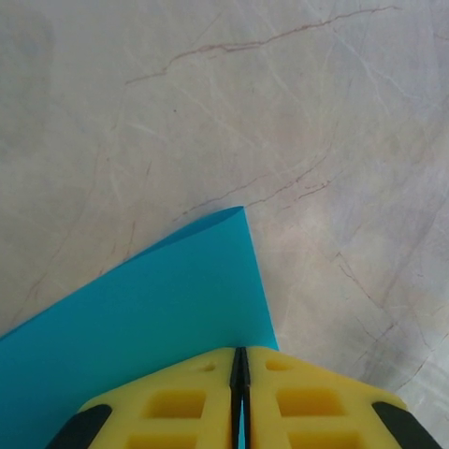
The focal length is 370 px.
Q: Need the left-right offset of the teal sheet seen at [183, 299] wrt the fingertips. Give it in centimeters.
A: left by 1.1
